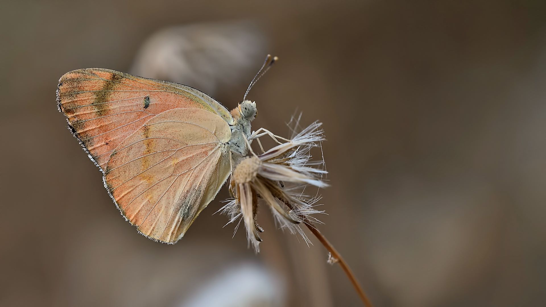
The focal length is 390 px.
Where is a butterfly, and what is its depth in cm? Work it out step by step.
Position in the image: (157, 143)
Opposite edges: (57, 89), (225, 180)
Apparent size = sqrt((225 - 57)^2 + (180 - 89)^2) = 191 px
Physical size ≈ 2.2 cm
Depth = focal length * physical size / apparent size = 390 * 2.2 / 191 = 4.5 cm
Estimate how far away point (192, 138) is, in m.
0.045
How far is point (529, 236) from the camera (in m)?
0.064
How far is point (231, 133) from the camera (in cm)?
4.4
